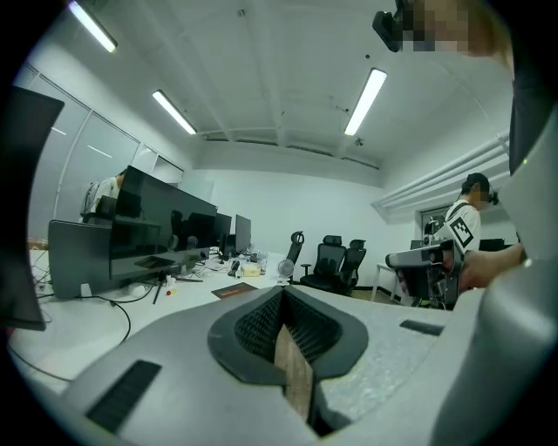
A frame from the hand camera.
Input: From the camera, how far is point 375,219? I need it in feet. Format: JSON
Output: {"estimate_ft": 9.1}
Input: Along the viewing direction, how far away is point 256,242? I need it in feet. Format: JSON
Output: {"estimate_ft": 9.3}
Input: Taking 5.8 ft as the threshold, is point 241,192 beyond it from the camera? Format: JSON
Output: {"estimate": true}
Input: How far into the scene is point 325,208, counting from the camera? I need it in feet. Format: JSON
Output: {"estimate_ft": 9.4}
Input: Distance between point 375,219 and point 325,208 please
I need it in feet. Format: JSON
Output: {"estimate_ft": 4.2}
